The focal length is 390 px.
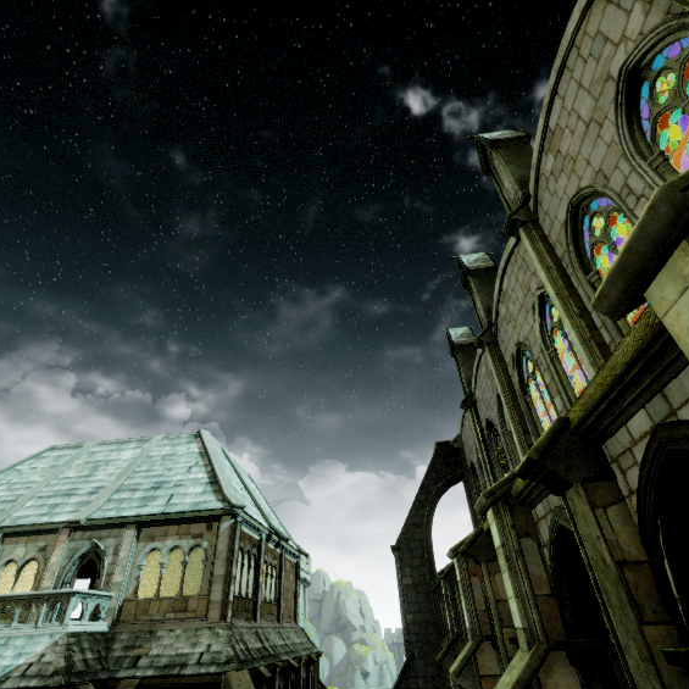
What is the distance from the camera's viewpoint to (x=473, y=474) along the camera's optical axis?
948 inches

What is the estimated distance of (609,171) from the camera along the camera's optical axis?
7.94 metres

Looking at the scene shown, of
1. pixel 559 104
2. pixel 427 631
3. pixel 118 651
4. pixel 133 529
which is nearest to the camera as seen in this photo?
pixel 559 104

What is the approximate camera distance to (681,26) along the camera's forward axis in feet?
19.4

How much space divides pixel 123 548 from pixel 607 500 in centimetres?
1922

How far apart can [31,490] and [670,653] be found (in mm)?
26215

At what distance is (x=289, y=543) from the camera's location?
25.3m

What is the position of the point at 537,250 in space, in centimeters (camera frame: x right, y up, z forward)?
(531, 259, 1071)

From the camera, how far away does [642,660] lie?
3.34m

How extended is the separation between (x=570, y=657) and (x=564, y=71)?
11.6 metres

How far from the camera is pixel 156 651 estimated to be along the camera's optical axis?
14.2 metres

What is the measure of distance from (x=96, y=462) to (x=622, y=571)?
25.9 m

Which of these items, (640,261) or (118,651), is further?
(118,651)

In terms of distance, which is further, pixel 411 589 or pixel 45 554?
pixel 411 589

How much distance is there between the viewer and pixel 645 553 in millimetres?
3760

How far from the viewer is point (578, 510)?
167 inches

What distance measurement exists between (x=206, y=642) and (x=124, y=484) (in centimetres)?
943

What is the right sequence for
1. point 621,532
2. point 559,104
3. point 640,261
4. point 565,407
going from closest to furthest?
point 640,261, point 621,532, point 559,104, point 565,407

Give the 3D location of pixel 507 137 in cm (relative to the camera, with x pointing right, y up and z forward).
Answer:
(559, 710, 1325)

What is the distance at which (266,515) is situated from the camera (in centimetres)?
2363

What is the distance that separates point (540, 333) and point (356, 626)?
259 ft

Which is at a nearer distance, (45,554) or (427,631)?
(45,554)

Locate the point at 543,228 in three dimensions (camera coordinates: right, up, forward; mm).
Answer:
(5666, 3307, 11069)
